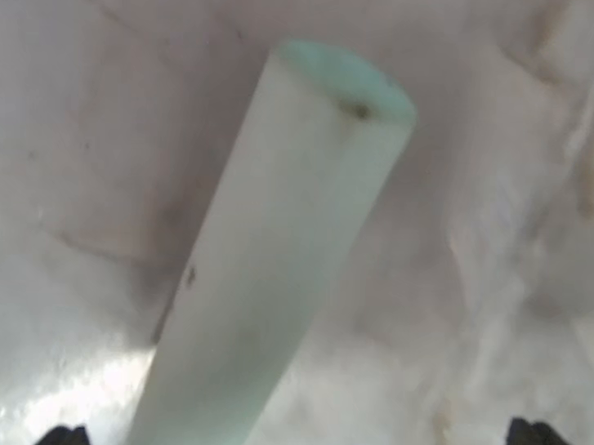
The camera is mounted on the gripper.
Range to point (x=135, y=22)? Round it.
Answer: 4 inches
What distance is point (x=91, y=400) from the camera at? Round it.
Answer: 5 inches
what is distance between point (x=91, y=400) and point (x=121, y=109)
Round it.
Answer: 2 inches
How far off is point (x=121, y=109) from whoever took this picture? Round it.
Answer: 4 inches
